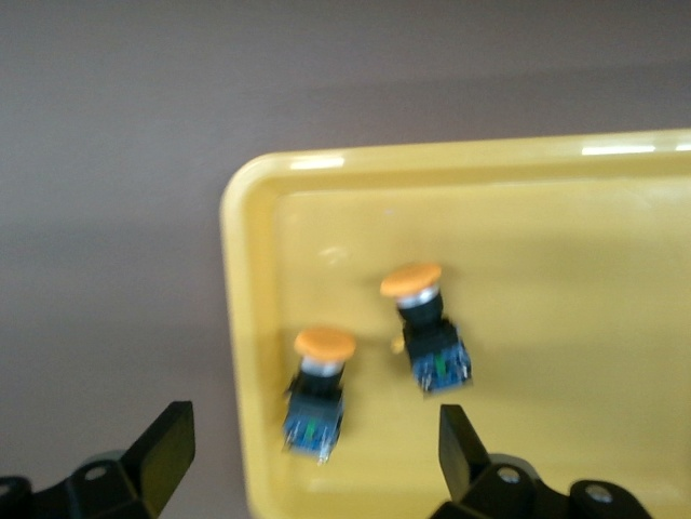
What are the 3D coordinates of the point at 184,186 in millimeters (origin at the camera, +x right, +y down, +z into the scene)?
(-114, -52, 290)

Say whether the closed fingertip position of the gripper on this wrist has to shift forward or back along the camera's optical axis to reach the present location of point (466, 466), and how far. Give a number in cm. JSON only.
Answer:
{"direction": "back", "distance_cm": 5.0}

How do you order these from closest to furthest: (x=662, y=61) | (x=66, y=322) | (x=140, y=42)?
1. (x=662, y=61)
2. (x=140, y=42)
3. (x=66, y=322)

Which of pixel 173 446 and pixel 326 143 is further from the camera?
pixel 326 143

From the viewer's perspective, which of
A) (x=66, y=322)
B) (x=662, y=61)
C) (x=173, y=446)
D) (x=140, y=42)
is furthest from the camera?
(x=66, y=322)

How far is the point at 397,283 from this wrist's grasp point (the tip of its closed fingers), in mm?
112

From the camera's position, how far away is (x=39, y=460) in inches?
13.24

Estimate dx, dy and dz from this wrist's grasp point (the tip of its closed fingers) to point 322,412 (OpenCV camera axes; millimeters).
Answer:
(-6, 38, 107)

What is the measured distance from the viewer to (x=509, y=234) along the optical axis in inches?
10.62

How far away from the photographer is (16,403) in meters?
0.331

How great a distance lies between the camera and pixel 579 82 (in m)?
0.251

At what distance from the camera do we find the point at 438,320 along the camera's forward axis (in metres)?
0.258

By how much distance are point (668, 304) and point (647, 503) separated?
0.140 meters

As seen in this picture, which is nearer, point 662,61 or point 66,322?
point 662,61

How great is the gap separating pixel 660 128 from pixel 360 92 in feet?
0.603

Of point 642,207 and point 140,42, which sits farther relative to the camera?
point 140,42

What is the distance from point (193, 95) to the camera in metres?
0.280

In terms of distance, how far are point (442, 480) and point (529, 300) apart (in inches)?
5.73

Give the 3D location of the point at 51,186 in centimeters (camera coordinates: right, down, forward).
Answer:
(-21.6, -5.4, 30.1)

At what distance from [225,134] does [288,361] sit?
0.164m

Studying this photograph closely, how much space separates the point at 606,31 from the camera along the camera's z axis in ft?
0.805

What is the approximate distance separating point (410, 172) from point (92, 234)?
0.233 m

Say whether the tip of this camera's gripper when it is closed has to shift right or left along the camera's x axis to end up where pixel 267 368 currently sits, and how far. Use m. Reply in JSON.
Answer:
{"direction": "left", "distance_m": 0.045}

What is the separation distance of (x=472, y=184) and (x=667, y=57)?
131 millimetres

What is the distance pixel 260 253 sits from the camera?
0.911 feet

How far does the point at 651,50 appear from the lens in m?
0.244

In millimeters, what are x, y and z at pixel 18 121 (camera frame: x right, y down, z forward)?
(-236, -100, 297)
